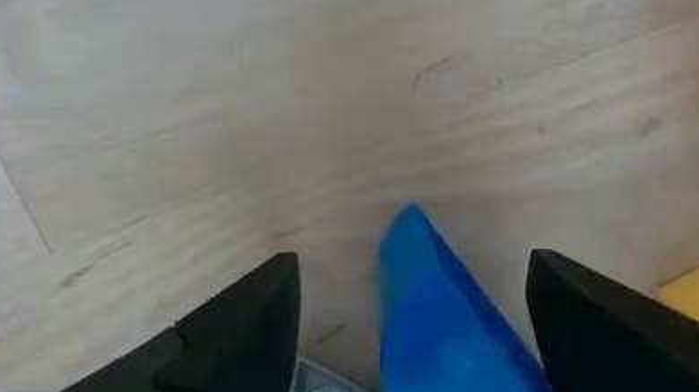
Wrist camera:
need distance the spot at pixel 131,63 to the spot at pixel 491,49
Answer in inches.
Somewhere around 2.7 in.
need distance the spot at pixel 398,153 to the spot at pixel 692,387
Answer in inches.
Somewhere around 2.6 in.
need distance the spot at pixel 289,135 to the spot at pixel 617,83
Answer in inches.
Somewhere around 2.5 in.
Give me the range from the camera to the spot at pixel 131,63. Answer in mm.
110 mm or so.
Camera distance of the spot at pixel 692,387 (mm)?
62 mm, roughly.
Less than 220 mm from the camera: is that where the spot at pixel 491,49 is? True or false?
True.
